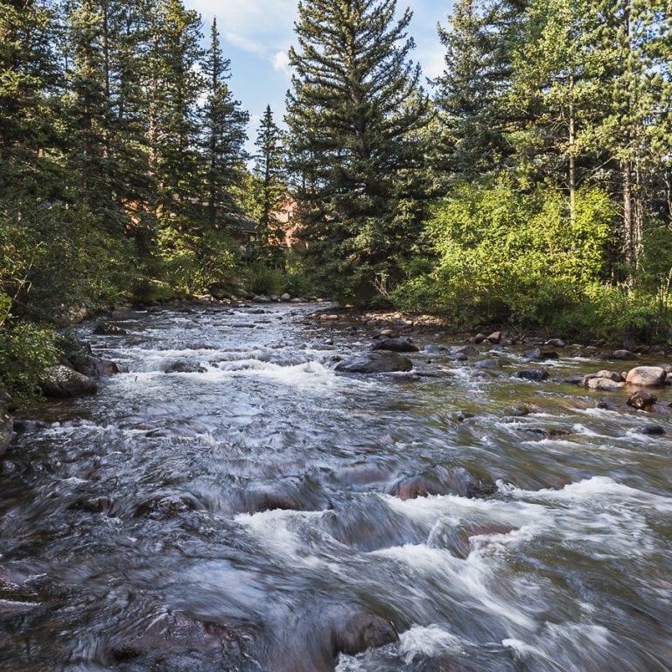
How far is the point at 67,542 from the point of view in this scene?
3.70 metres

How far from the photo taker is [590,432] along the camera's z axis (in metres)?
6.54

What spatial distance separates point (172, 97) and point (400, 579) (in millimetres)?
36304

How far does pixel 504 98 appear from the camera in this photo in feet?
61.2

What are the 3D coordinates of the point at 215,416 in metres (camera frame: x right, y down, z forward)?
(-1.81, 1.21, 7.30)

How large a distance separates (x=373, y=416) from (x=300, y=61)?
71.5 ft

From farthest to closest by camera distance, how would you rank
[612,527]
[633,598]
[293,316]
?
[293,316]
[612,527]
[633,598]

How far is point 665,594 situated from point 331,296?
72.1 ft

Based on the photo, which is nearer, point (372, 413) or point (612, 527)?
point (612, 527)

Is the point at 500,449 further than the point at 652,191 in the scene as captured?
No

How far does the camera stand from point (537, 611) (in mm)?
3197

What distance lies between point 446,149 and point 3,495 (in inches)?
923

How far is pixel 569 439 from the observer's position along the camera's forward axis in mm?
6289

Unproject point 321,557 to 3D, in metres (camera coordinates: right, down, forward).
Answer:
(-0.11, 1.73, 3.78)

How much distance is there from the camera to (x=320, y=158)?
21938 millimetres

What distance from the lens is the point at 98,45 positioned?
2528 cm

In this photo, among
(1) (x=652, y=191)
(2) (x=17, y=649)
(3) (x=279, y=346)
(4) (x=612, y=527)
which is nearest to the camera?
(2) (x=17, y=649)

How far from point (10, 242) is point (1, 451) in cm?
337

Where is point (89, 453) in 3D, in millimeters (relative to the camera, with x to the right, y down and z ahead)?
(-2810, 1343, 5535)

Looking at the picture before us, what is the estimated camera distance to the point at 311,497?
4762mm

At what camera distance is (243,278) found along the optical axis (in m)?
35.1

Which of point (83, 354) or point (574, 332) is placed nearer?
point (83, 354)

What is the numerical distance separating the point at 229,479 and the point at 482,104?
78.3ft
